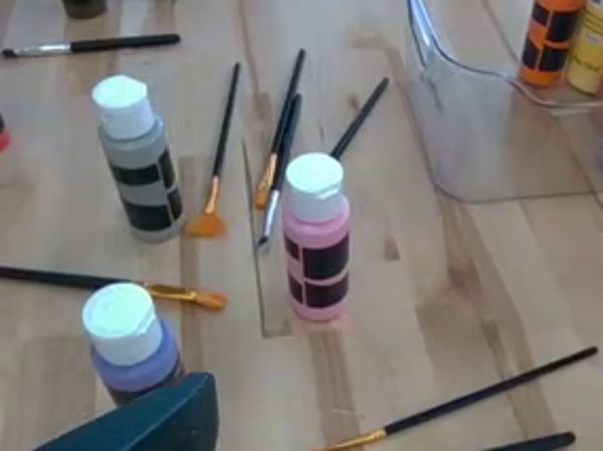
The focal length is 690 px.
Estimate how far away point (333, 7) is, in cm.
59.0
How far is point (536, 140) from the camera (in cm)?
41.2
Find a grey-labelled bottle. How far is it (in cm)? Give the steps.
Position in the image: (134, 142)
Edges: (111, 165), (168, 151)
Apparent span = sqrt((168 - 111)^2 + (165 - 151)^2) = 59 px
Actual span: about 3.1 cm
Distance from the camera = focal length * actual span / apparent span = 690 * 3.1 / 59 = 36.3 cm
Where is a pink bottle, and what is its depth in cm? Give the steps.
Position in the image: (318, 202)
Edges: (284, 236), (347, 238)
Apparent span = sqrt((347 - 284)^2 + (238 - 236)^2) = 63 px
Actual span: about 3.1 cm
Distance from the camera = focal length * actual span / apparent span = 690 * 3.1 / 63 = 34.0 cm
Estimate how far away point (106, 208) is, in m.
0.43
